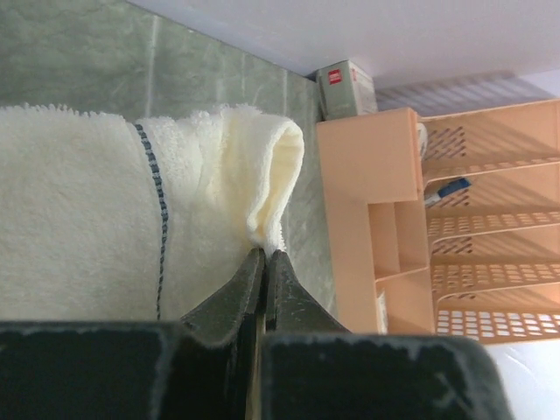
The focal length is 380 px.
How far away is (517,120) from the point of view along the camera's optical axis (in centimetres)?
53.2

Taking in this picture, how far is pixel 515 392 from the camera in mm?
630

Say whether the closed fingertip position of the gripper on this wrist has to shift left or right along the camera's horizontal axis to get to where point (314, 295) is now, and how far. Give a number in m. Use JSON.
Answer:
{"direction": "right", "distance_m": 0.034}

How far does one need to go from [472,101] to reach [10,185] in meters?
0.568

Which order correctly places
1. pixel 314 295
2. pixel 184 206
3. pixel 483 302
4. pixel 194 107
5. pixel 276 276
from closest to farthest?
pixel 276 276
pixel 184 206
pixel 194 107
pixel 314 295
pixel 483 302

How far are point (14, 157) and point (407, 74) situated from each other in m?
0.444

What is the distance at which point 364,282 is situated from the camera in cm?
36.9

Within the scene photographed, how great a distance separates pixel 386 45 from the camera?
340 mm

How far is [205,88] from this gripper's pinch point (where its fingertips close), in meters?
0.107

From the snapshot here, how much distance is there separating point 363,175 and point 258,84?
14.0cm

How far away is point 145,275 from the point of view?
13.1 cm

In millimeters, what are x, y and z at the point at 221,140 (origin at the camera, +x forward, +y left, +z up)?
(136, 21, 25)

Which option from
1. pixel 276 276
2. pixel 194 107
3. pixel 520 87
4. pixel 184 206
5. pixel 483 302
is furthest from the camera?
pixel 483 302

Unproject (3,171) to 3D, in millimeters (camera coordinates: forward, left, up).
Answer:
(100, 73, 10)

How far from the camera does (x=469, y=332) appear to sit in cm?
53.2

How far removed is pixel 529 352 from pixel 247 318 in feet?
2.323

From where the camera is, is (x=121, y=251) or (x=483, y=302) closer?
(x=121, y=251)

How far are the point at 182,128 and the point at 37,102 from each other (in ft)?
0.150

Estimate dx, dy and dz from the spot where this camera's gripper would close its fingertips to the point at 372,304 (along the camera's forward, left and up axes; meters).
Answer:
(0.220, -0.095, -0.075)

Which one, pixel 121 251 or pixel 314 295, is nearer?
pixel 121 251

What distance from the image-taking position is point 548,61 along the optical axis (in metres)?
0.470

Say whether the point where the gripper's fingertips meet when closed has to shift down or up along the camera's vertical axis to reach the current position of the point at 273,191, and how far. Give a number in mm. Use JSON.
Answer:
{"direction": "up", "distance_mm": 25}

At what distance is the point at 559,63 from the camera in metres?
0.484

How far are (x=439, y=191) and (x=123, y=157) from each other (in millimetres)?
453

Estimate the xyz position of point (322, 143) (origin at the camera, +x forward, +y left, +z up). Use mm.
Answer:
(362, -41, 63)

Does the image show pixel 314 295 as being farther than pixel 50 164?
Yes

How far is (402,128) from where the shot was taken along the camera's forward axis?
1.080 ft
